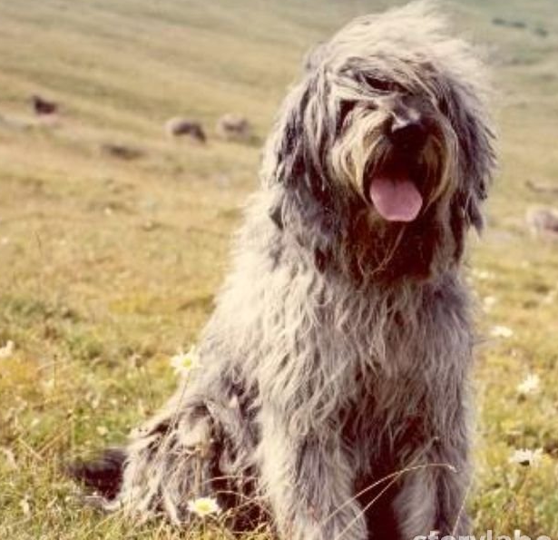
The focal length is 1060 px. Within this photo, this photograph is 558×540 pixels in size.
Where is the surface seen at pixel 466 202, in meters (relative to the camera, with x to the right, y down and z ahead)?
(0.89, -0.32, 5.05)

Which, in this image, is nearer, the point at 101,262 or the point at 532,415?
the point at 532,415

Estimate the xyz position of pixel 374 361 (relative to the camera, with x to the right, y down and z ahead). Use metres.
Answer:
(0.46, 0.45, 5.15)

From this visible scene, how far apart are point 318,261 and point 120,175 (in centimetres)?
2725

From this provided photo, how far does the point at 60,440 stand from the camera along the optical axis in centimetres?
611

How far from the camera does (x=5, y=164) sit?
27.5 metres

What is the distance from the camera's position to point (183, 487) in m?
5.54

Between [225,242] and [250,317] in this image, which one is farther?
[225,242]

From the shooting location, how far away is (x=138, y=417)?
7032 millimetres

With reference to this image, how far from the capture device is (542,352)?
11026 mm

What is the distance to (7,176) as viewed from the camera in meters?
25.1

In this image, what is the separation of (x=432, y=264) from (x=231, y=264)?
1619 millimetres

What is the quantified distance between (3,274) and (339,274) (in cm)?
768

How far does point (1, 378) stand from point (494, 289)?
11.4m

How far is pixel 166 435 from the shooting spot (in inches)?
222

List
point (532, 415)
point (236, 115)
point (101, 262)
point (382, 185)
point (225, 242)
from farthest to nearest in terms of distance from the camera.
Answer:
point (236, 115) > point (225, 242) > point (101, 262) > point (532, 415) > point (382, 185)

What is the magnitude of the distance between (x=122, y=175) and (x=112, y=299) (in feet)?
67.8

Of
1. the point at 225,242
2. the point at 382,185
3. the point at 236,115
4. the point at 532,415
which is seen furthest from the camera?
the point at 236,115

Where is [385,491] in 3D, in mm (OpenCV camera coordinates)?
(542, 1131, 5406)

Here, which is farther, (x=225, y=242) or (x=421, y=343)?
(x=225, y=242)

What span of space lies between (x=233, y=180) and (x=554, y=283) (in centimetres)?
2061

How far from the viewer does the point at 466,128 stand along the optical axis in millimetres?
5025

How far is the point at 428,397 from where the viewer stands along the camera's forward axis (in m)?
5.21
